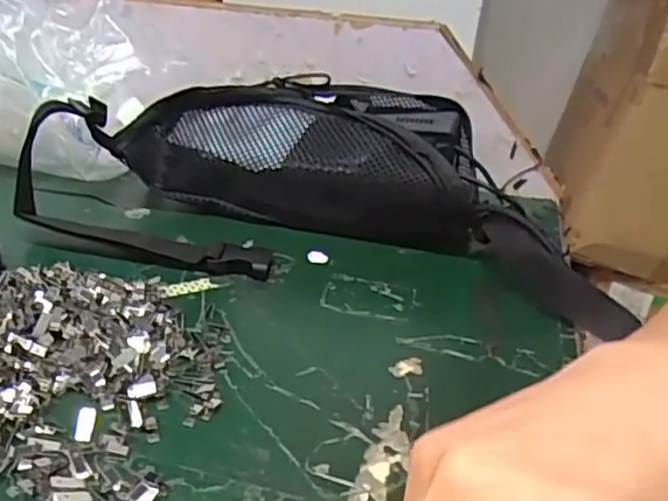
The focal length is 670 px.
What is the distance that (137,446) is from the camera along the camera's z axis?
0.936 feet

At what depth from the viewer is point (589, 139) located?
1.43 m

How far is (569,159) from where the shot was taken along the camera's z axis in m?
1.46

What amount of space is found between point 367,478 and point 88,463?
0.12 metres

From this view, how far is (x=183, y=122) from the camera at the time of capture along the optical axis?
0.51 m

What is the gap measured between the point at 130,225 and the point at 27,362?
7.61 inches

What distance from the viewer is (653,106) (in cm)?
123.6

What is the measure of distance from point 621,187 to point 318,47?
870mm

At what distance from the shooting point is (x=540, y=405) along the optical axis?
17.7 centimetres

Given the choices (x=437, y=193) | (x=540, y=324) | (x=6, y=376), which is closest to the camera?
(x=6, y=376)

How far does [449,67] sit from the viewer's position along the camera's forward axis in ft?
1.88

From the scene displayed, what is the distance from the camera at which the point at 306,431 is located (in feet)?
1.00

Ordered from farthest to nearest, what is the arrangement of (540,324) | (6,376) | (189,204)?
1. (189,204)
2. (540,324)
3. (6,376)

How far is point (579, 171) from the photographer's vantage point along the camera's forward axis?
1.46 metres

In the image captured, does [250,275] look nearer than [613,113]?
Yes

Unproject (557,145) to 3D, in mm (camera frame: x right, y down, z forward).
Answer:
(474, -223, 1474)

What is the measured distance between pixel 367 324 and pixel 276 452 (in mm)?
118

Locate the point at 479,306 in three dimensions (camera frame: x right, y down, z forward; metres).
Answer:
(0.090, 0.035, 0.424)

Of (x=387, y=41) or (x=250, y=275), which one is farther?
(x=387, y=41)

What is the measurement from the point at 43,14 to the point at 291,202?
0.826 ft

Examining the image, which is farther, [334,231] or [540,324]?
[334,231]

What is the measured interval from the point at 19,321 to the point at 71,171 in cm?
24.4

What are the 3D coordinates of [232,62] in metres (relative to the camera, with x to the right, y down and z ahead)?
(-0.090, -0.166, 0.597)
